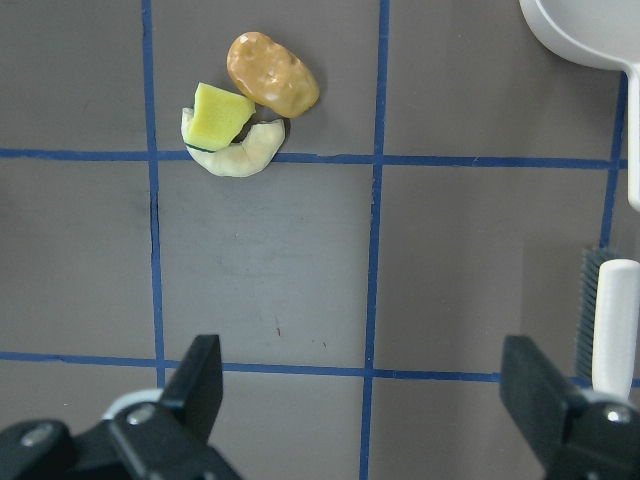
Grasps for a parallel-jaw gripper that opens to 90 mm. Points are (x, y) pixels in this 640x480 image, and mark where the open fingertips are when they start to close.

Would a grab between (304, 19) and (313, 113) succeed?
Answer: No

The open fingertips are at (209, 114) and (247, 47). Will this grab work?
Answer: No

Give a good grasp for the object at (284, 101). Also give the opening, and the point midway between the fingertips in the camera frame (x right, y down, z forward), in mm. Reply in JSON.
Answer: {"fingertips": [[250, 113], [298, 46]], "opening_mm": 78, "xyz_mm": [-49, -153, 444]}

